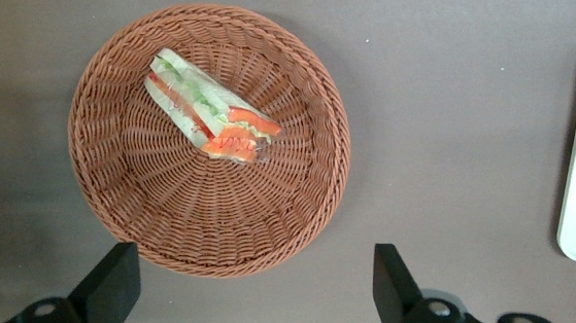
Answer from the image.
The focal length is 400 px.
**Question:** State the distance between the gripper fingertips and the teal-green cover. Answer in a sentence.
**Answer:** I can't spot any teal-green cover.

**Question:** Point to the basket.
**Answer:** (111, 177)

**Question:** Find the sandwich. Give the pixel, then the depth in centimetres.
**Answer:** (210, 116), 33.7 cm

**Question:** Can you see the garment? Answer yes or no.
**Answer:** no

